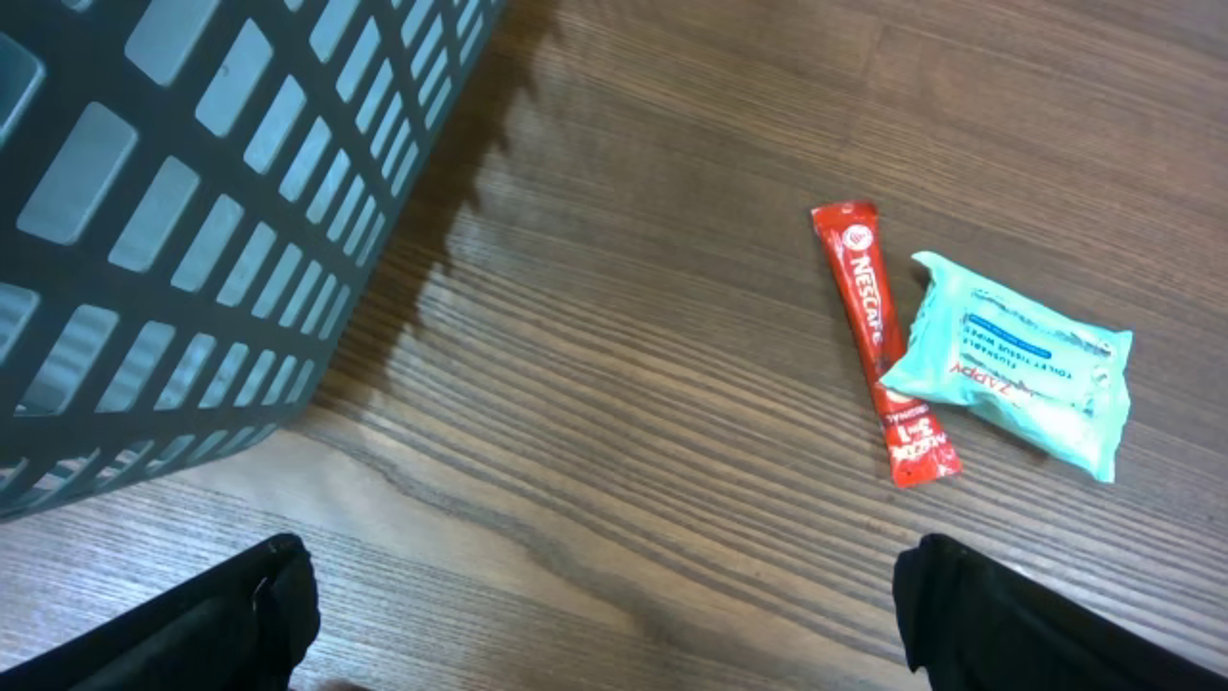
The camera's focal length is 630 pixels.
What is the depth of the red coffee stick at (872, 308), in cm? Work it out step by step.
True size ≈ 15.4 cm
Edge pixels: (837, 203), (930, 480)
Apparent size = √((930 − 837)² + (480 − 203)²) = 292 px
Distance from the camera = focal length × true size / apparent size = 630 × 15.4 / 292 = 33.2 cm
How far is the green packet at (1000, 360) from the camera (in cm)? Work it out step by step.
True size ≈ 11.4 cm
Edge pixels: (913, 325), (1126, 411)
Apparent size = √((1126 − 913)² + (411 − 325)²) = 230 px
Distance from the camera = focal length × true size / apparent size = 630 × 11.4 / 230 = 31.2 cm
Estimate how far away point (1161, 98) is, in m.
0.367
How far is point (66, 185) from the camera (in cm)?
11.6
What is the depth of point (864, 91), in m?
0.356
